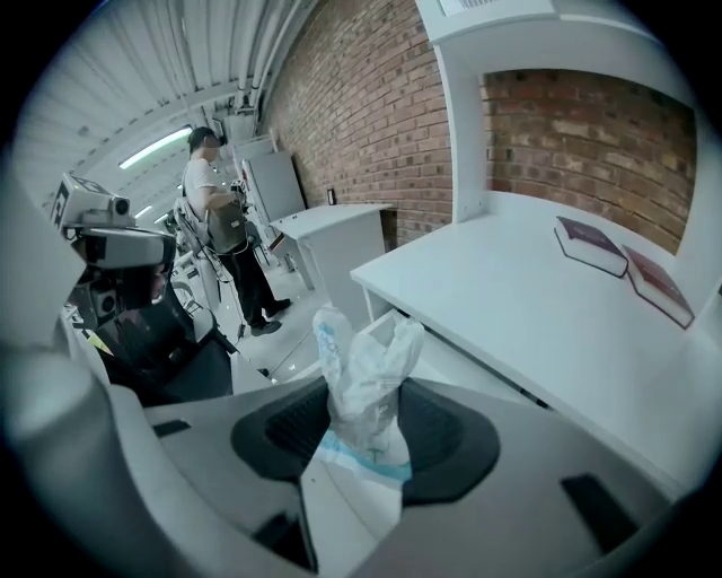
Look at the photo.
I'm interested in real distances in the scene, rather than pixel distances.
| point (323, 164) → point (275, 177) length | 77.0cm |
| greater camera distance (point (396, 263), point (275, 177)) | point (275, 177) |
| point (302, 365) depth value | 109.6cm |
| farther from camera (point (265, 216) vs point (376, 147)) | point (265, 216) |
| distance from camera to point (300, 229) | 85.2cm |
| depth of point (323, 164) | 135.7cm |
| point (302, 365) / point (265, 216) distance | 178.4cm |
